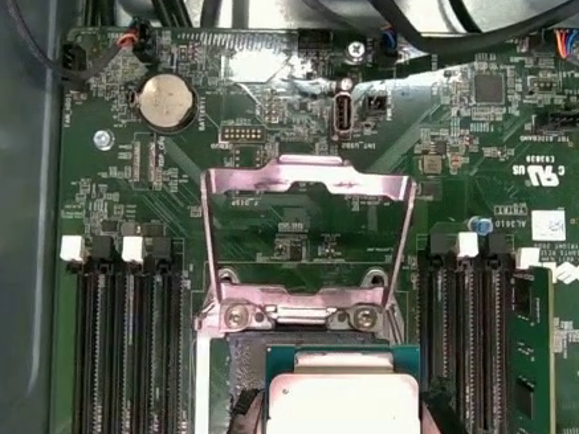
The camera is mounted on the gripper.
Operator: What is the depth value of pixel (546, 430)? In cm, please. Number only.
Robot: 16.6
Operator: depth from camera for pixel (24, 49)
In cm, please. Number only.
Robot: 17.7
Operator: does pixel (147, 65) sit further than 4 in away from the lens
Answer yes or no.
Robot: yes
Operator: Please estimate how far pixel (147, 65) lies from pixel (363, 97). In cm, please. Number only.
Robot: 8.4
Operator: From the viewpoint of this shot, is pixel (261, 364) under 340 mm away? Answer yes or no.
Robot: yes
